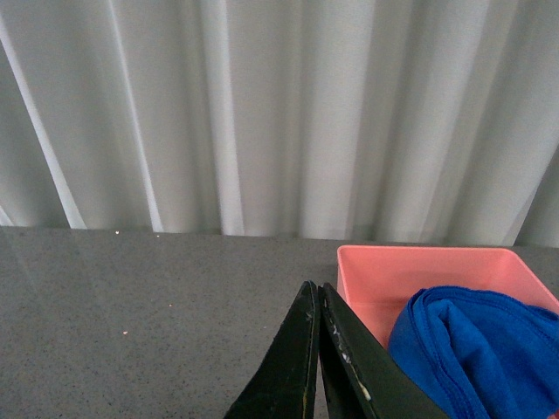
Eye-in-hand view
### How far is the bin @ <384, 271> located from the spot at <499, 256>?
16.3 centimetres.

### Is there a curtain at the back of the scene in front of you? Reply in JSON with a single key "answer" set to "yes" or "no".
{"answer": "yes"}

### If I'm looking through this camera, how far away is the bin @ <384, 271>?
50.6 centimetres.

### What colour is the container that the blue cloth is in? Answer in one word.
Pink

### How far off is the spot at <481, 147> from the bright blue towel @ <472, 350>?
35.8 centimetres.

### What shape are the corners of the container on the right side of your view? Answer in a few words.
Rounded

